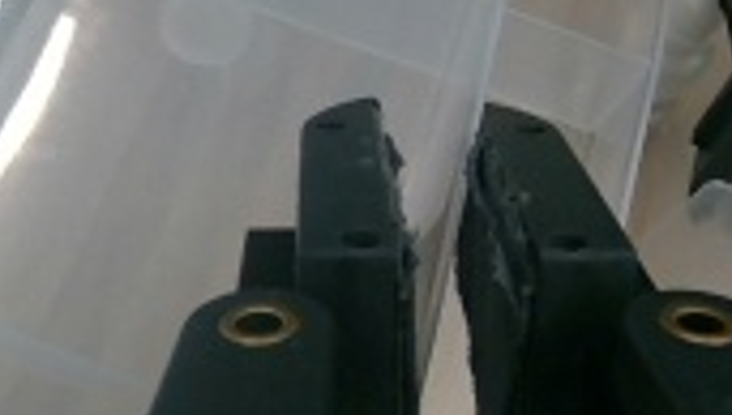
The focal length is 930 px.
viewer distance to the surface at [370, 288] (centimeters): 9
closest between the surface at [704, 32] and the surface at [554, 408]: surface at [554, 408]
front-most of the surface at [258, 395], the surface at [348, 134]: surface at [258, 395]
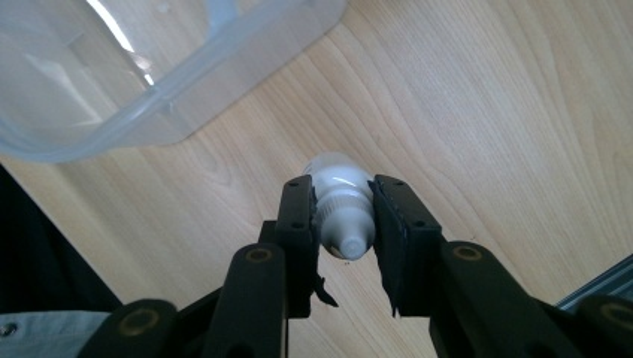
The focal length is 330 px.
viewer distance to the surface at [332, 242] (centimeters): 9
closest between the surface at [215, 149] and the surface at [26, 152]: surface at [26, 152]
